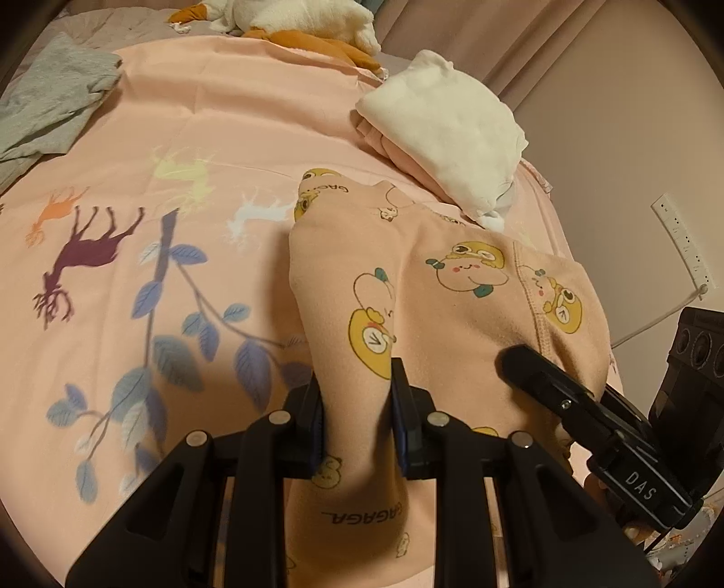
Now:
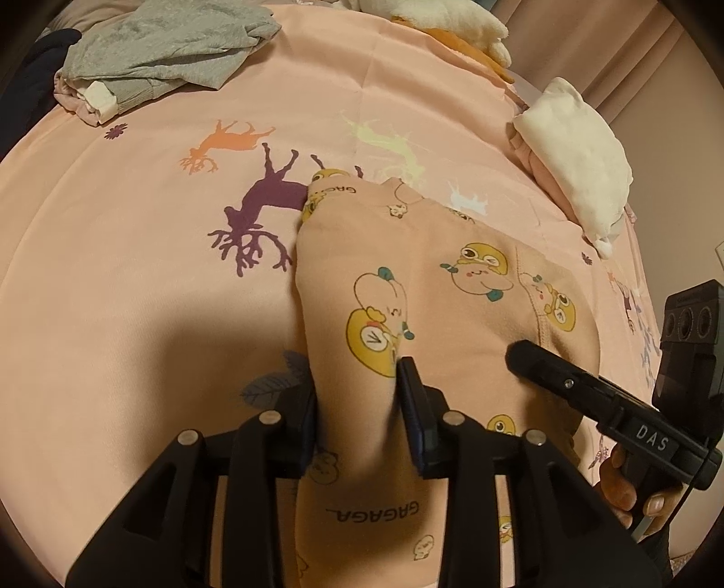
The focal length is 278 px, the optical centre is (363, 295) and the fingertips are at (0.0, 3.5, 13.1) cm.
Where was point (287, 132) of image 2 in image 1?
[96, 189]
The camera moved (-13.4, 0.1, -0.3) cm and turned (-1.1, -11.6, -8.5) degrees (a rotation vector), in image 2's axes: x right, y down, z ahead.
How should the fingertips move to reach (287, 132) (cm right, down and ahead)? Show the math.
Match in image 1: (96, 189)
Lens distortion: too large to triangulate
Estimated depth ≈ 20.0 cm
Right of the camera ≈ -6.4 cm
Down from the camera ≈ -13.8 cm
From the fingertips = (right, down, depth) − fingertips = (-6.4, -13.8, 20.0) − (0.0, 3.5, 13.1) = (-6.4, -17.3, 6.9) cm
Between the fingers? no
